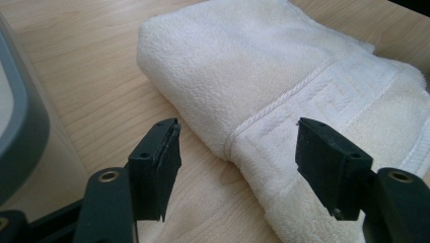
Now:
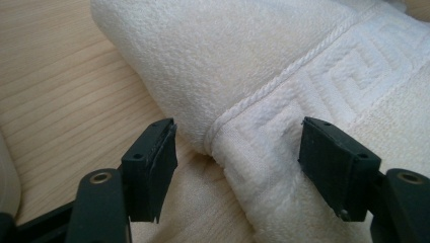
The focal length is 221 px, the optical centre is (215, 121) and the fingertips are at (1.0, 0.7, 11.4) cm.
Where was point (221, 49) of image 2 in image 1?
[233, 83]
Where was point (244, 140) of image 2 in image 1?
[251, 146]
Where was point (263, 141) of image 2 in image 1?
[266, 146]
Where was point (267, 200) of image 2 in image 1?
[269, 190]
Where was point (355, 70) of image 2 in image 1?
[332, 97]
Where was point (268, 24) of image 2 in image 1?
[266, 67]
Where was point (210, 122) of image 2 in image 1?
[228, 134]
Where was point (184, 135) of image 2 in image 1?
[210, 145]
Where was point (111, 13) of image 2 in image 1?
[153, 61]
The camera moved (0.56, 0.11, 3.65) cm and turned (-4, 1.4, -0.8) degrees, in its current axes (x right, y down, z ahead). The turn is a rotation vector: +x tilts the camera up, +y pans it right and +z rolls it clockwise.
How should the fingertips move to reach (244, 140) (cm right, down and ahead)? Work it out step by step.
Same point in image 1: (251, 146)
Lens distortion: small
Without the rotation = (251, 146) rotated by (4, -1.4, 0.8) degrees = (245, 131)
Parallax in y = 131 − 140 = -9 px, too small to triangulate
Depth ≈ 8.8 cm
Right of the camera = (x − centre x) × depth ÷ focal length = (244 − 215) × 8.8 ÷ 221 = 1.2 cm
Down from the camera = (y − centre y) × depth ÷ focal length = (140 − 121) × 8.8 ÷ 221 = 0.8 cm
Offset = (right, down, depth) − fingertips = (1.2, 0.8, 8.8) − (1.0, 0.7, 11.4) = (0.2, 0.1, -2.6) cm
Would closing now pinch that exact spot? yes
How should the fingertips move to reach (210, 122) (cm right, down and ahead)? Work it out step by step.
Same point in image 1: (228, 134)
Lens distortion: small
Without the rotation = (228, 134) rotated by (4, -1.4, 0.8) degrees = (222, 119)
Parallax in x = 222 − 210 = 12 px
Pixels from centre = 222 − 215 = 7 px
Depth = (focal length × move right − pixels from centre × move ahead) ÷ parallax = (221 × 0.56 − 7 × 3.65) ÷ 12 = (123.76 − 25.55) ÷ 12 = 98.21 ÷ 12 = 8.2 cm
Right of the camera = (x − centre x) × depth ÷ focal length = (210 − 215) × 8.2 ÷ 221 = -0.2 cm
Down from the camera = (y − centre y) × depth ÷ focal length = (122 − 121) × 8.2 ÷ 221 = 0.0 cm
Offset = (right, down, depth) − fingertips = (-0.2, 0.0, 8.2) − (1.0, 0.7, 11.4) = (-1.2, -0.7, -3.2) cm
Would closing now pinch that exact spot? maybe
